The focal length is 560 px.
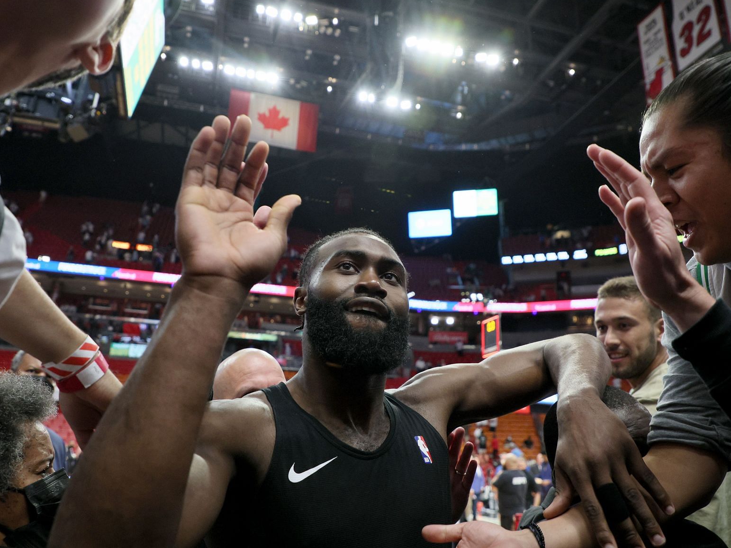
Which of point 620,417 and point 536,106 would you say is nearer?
point 620,417

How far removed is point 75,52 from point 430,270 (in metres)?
29.7

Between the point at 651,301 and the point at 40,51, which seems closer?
the point at 40,51

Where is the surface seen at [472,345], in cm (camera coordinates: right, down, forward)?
(546, 363, 2879)

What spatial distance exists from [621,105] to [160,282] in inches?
756

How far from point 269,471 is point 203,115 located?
77.8ft

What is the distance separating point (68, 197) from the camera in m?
26.7

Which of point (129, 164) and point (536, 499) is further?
point (129, 164)

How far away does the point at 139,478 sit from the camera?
101 centimetres

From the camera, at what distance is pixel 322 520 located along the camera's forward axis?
1.75 metres

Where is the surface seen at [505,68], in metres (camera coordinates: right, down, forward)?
(4.42, -6.48, 17.96)

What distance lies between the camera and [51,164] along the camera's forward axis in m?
25.8

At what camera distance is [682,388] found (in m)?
1.73

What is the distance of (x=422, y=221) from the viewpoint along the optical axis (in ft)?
79.5

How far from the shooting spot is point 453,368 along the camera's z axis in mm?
2624

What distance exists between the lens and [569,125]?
795 inches

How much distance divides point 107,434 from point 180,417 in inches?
5.3

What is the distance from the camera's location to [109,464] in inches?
39.9

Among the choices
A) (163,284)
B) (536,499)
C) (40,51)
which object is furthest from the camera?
(163,284)

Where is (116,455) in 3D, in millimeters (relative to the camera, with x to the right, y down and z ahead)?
(-452, 330, 1016)

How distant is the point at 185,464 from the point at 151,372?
0.19 metres

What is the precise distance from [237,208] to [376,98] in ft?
55.5

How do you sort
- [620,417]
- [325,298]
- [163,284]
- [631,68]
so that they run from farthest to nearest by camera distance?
[163,284] → [631,68] → [325,298] → [620,417]
